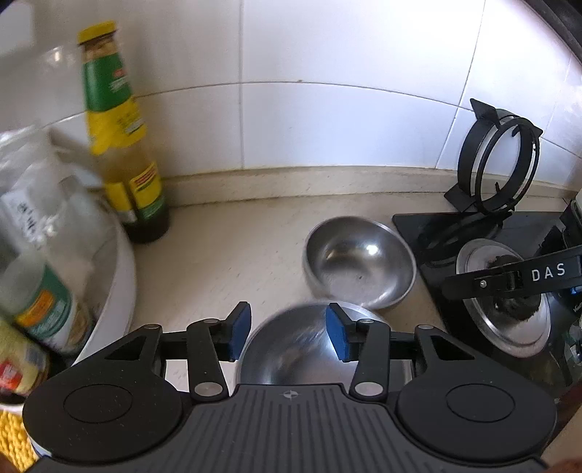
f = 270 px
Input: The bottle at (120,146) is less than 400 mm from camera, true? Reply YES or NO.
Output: YES
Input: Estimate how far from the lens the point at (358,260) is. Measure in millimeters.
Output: The scene depth at the point at (358,260) is 298 mm.
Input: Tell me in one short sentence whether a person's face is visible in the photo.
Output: No, there is no person's face in view.
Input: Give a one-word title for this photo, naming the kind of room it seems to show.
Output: Kitchen
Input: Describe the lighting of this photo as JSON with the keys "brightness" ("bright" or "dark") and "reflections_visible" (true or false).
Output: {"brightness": "bright", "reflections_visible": true}
